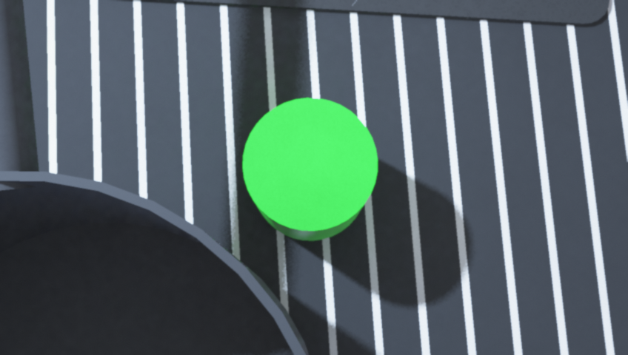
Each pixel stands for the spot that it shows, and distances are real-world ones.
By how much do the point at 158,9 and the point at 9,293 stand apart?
0.148 metres

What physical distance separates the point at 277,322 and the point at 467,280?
14.2cm

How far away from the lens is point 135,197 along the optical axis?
0.753 feet

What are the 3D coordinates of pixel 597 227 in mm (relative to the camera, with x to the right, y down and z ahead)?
(130, 23, 344)

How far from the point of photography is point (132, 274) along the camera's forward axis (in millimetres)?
336

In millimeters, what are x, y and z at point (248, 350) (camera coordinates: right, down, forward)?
(-29, 76, 331)

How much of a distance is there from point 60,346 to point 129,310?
0.034 m

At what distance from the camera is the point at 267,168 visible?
29.0 cm

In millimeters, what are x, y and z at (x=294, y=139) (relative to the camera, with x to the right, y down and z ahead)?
(-8, -15, 291)

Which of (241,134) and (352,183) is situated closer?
(352,183)

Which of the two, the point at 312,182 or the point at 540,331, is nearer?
the point at 312,182

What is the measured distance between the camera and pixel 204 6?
1.179 ft

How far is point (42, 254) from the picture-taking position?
33.7cm

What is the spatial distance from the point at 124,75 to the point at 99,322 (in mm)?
115

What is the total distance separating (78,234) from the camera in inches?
13.33

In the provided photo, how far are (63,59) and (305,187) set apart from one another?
0.146 meters

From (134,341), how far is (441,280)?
0.140 meters

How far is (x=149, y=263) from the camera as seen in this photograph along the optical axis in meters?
0.337

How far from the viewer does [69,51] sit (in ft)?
1.166

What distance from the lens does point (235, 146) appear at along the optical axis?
13.74 inches
